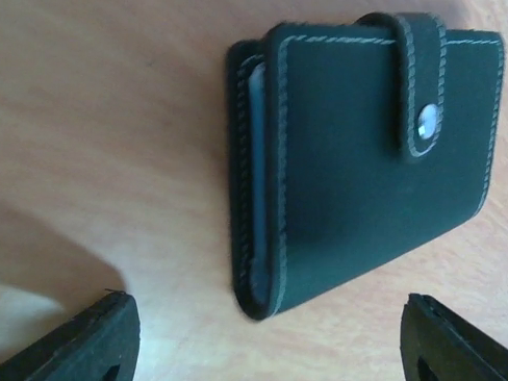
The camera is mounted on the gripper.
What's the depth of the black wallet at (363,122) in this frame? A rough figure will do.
0.10m
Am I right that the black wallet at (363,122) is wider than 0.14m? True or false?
false
